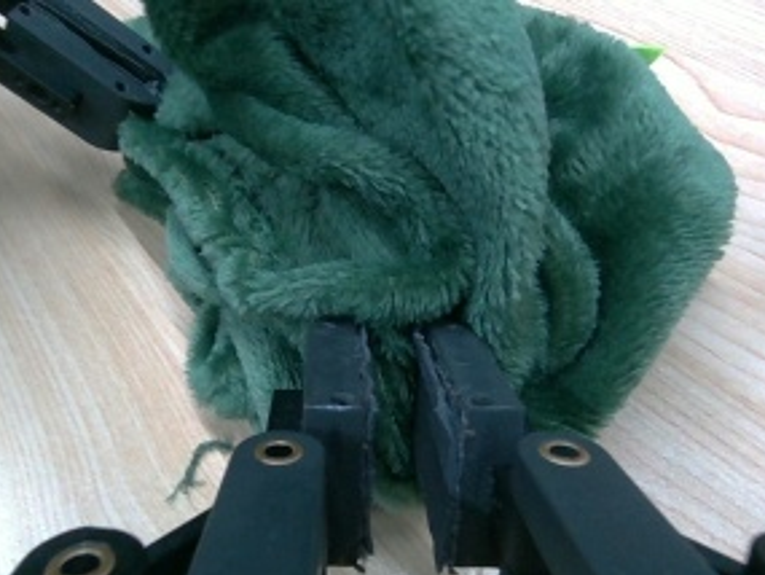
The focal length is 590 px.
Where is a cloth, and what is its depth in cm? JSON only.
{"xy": [409, 175], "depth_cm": 9.6}
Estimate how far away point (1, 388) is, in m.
0.16
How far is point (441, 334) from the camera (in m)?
0.09
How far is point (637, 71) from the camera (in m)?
0.11
